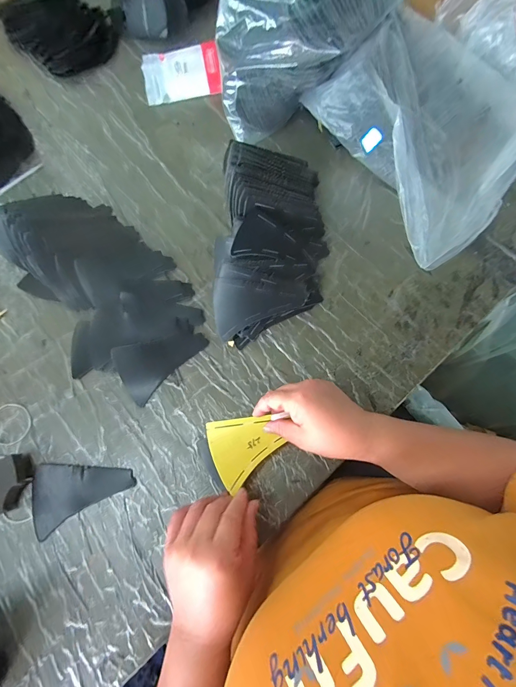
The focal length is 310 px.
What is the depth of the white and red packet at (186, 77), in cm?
56.8
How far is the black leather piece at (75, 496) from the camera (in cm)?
38.5
